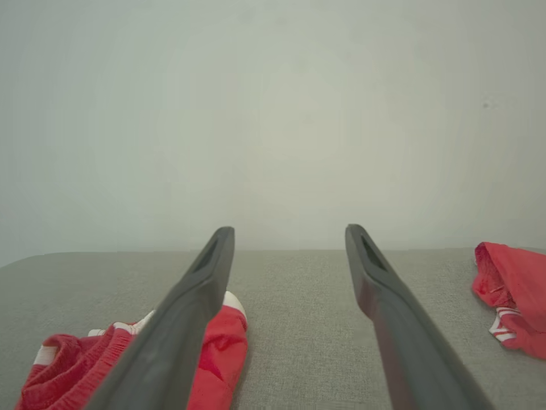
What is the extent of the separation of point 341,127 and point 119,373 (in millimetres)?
548

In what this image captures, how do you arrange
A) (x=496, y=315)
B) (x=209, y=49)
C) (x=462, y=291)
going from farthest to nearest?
1. (x=209, y=49)
2. (x=462, y=291)
3. (x=496, y=315)

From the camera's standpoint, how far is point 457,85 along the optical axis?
0.478 meters

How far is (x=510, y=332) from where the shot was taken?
22.9cm

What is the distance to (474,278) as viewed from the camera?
32.6 cm

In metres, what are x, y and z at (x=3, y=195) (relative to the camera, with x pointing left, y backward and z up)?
(0.720, -0.791, 0.024)

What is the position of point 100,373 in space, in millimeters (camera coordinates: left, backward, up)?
(129, -208, -126)

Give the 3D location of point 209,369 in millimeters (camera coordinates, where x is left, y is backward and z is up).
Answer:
(50, -214, -128)

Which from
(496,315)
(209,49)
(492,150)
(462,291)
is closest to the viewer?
(496,315)

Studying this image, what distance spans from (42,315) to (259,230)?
40.0cm

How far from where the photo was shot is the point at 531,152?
0.469m

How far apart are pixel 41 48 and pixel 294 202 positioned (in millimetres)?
642

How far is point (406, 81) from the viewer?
49.8 centimetres

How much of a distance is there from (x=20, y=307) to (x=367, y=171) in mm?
587

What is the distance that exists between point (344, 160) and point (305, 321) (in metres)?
0.359

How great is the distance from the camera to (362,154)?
1.802 feet

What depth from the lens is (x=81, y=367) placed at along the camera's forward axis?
0.238m

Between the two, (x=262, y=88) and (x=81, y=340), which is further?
(x=262, y=88)

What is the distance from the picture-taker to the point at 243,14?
0.539 m

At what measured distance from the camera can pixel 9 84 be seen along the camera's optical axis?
0.693 meters

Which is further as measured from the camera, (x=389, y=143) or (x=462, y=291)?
(x=389, y=143)

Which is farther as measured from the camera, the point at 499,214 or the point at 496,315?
the point at 499,214

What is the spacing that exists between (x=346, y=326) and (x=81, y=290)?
0.362 metres
